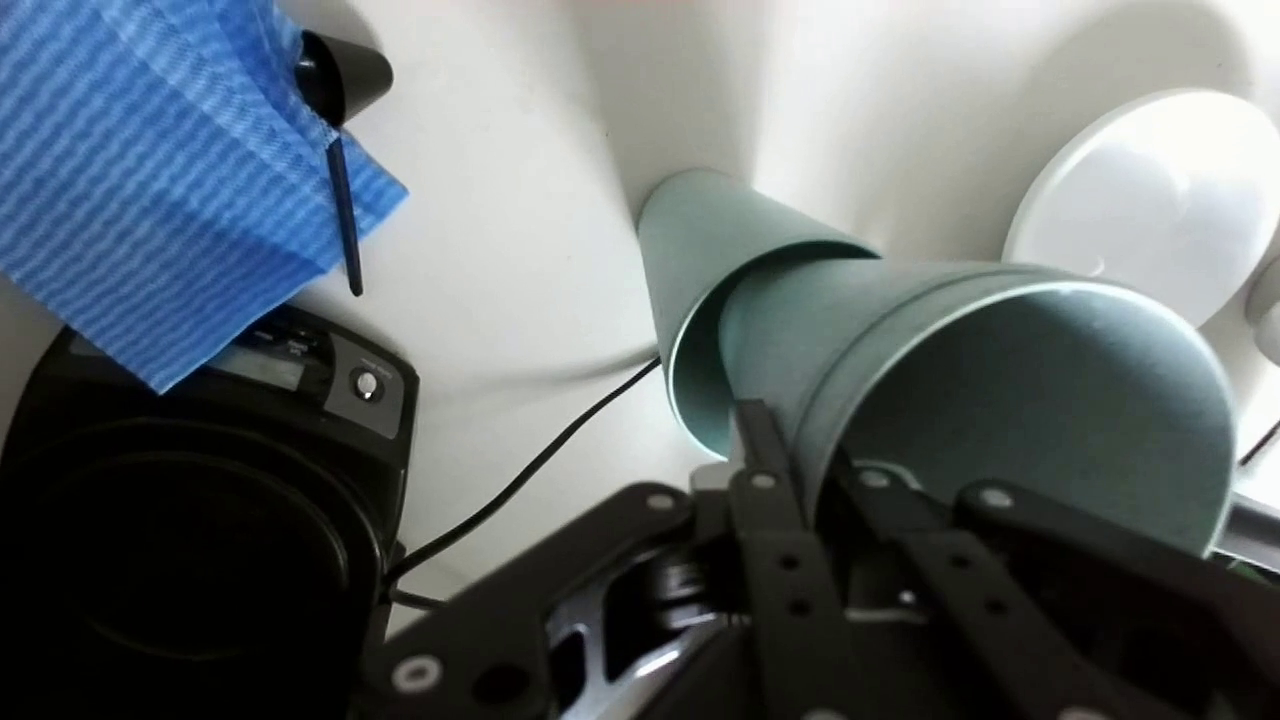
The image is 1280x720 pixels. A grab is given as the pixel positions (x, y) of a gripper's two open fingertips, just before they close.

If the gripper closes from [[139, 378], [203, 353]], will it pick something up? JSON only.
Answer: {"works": false, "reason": "slips"}

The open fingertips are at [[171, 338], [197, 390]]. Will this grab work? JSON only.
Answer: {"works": true}

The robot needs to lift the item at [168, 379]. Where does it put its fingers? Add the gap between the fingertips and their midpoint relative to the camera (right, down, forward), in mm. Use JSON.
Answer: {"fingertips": [[157, 333], [175, 400]], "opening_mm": 31, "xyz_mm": [-194, 1, 298]}

